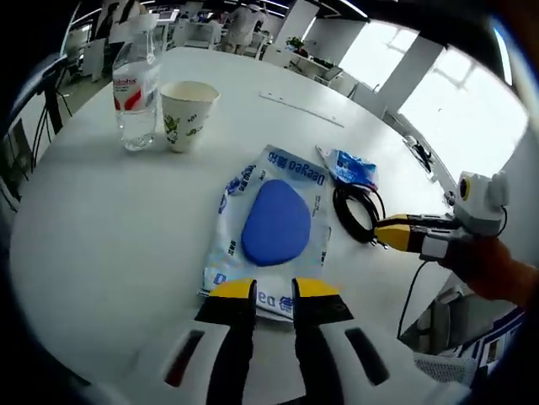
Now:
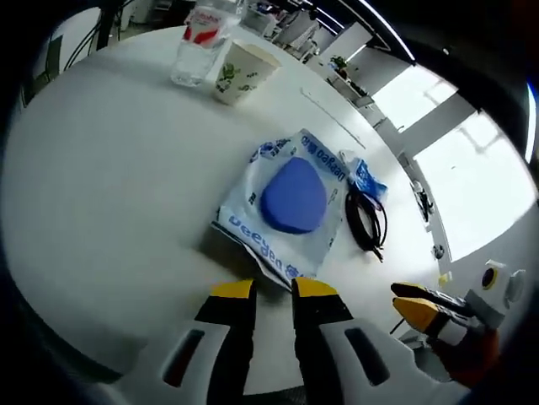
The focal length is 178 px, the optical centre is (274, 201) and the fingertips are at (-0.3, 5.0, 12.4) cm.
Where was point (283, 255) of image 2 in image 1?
[274, 289]
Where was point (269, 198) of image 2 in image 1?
[249, 241]
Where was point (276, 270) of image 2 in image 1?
[270, 308]
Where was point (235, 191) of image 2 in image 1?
[213, 250]
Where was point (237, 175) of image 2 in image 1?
[211, 232]
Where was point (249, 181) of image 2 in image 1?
[224, 232]
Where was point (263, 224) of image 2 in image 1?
[248, 268]
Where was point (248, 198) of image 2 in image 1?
[228, 249]
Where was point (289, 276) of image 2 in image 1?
[284, 307]
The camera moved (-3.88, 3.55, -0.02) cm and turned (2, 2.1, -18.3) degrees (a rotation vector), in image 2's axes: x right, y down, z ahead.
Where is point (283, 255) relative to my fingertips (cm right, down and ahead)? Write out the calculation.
Same point in image 1: (274, 289)
Lens distortion: small
Without the rotation = (274, 289) rotated by (-2, -2.1, 18.3) degrees = (238, 291)
Disparity in x = 238 - 283 = -45 px
Pixels from centre = 238 - 274 = -36 px
Depth = (focal length * move right - pixels from centre * move ahead) / disparity = (178 * (-3.88) - (-36) * (-0.02)) / (-45) = (-690.64 - 0.72) / (-45) = -691.36 / (-45) = 15.4 cm
Right of the camera = (x - centre x) * depth / focal length = (283 - 274) * 15.4 / 178 = 0.8 cm
Down from the camera = (y - centre y) * depth / focal length = (255 - 201) * 15.4 / 178 = 4.7 cm
Offset = (right, down, depth) - fingertips = (0.8, 4.7, 15.4) - (-0.3, 5.0, 12.4) = (1.1, -0.3, 3.0) cm
Between the fingers? no
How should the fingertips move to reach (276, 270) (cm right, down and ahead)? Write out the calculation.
Same point in image 1: (270, 308)
Lens distortion: too large to triangulate
Depth by eye: about 12.4 cm
Right of the camera: about 0.2 cm
Down from the camera: about 5.1 cm
Offset = (right, down, depth) - fingertips = (0.2, 5.1, 12.4) - (-0.3, 5.0, 12.4) = (0.5, 0.1, 0.0) cm
Between the fingers? yes
